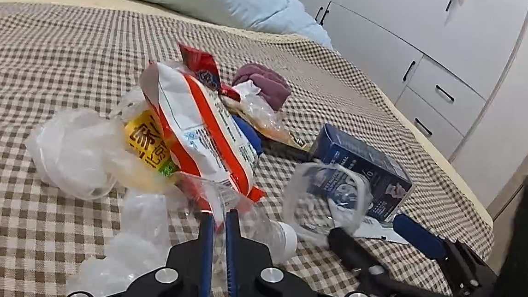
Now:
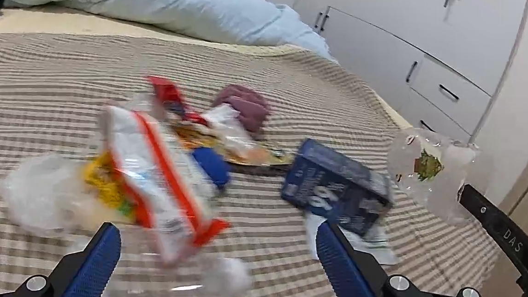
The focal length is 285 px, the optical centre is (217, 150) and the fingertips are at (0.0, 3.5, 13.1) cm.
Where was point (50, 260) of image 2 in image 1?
[87, 225]
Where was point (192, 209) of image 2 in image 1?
[239, 172]
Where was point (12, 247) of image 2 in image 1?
[41, 210]
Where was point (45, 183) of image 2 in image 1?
[79, 140]
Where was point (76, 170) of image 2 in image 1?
[112, 128]
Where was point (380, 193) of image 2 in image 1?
[405, 180]
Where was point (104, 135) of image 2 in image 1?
[146, 93]
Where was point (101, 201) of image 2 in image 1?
[140, 161]
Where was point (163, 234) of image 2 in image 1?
[214, 196]
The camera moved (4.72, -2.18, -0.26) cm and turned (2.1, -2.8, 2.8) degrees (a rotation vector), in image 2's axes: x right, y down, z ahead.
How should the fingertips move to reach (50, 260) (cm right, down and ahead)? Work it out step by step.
Match in image 1: (87, 225)
Lens distortion: too large to triangulate
Depth by eye ~ 16.9 cm
Right of the camera ~ -12.1 cm
Down from the camera ~ 8.0 cm
Offset = (right, down, depth) - fingertips = (-12.1, 8.0, 16.9) - (0.0, 3.5, 13.1) = (-12.1, 4.5, 3.8) cm
Is that point where the fingertips would close? no
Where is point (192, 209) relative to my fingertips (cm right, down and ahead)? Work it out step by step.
Match in image 1: (239, 172)
Lens distortion: small
Corrected for the turn = (239, 172) rotated by (-2.1, 2.8, -2.8) degrees = (254, 181)
Shift in x = 254 - 192 = 62 px
Pixels from centre = 254 - 217 = 37 px
Depth = (focal length * move right - pixels from centre * move ahead) / shift = (285 * 4.72 - 37 * (-0.26)) / 62 = (1345.2 - (-9.62)) / 62 = 1354.82 / 62 = 21.9 cm
Right of the camera = (x - centre x) * depth / focal length = (192 - 217) * 21.9 / 285 = -1.9 cm
Down from the camera = (y - centre y) * depth / focal length = (209 - 150) * 21.9 / 285 = 4.5 cm
Offset = (right, down, depth) - fingertips = (-1.9, 4.5, 21.9) - (0.0, 3.5, 13.1) = (-1.9, 1.0, 8.8) cm
Is that point where the fingertips would close? no
